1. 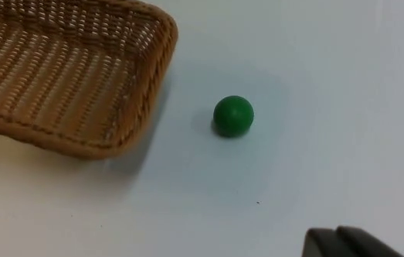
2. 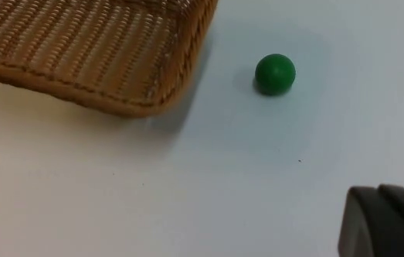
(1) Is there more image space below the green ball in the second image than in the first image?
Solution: yes
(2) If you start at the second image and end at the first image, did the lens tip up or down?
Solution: up
